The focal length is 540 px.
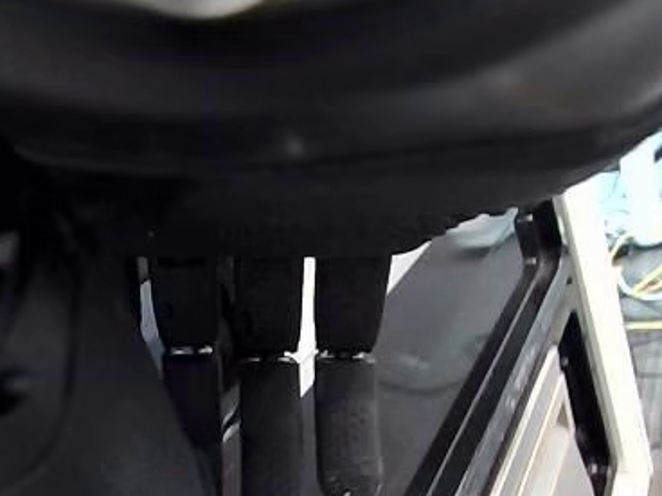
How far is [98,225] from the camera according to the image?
64 mm

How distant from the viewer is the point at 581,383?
430 millimetres

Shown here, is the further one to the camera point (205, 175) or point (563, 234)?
point (563, 234)

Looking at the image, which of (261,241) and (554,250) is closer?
(261,241)

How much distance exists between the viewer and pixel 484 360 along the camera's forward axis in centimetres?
32.9

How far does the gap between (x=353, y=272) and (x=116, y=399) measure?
0.253 feet

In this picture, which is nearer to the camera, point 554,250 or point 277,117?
point 277,117

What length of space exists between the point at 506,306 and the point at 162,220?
32.7cm

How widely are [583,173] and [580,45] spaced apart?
19mm

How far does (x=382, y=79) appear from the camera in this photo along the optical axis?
0.176 ft

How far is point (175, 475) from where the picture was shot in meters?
0.069

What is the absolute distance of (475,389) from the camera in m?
0.313

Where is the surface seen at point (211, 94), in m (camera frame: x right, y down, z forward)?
(-0.011, -0.014, 0.050)

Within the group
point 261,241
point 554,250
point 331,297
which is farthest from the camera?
point 554,250

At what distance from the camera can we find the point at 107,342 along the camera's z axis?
0.058 m

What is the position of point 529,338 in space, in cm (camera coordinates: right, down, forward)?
(12.4, 5.9, 36.5)

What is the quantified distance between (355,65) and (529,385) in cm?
33.7

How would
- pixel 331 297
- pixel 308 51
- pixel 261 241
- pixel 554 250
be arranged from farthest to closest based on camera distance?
pixel 554 250 → pixel 331 297 → pixel 261 241 → pixel 308 51

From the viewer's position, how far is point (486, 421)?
308 mm

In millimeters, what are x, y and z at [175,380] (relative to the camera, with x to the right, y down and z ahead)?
(-36, 31, 120)

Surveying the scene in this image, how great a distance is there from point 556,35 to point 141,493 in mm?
65

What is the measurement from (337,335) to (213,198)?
76 mm

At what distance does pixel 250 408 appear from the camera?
13.0cm
